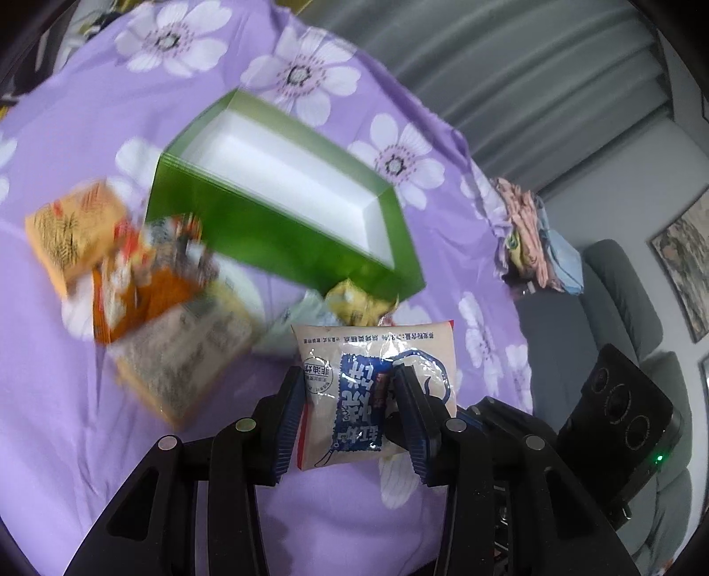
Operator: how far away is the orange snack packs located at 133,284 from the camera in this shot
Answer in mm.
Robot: 114
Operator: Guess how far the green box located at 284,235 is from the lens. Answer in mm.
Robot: 201
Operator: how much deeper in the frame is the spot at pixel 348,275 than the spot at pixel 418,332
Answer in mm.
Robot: 120
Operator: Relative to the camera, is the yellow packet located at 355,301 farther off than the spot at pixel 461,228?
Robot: no
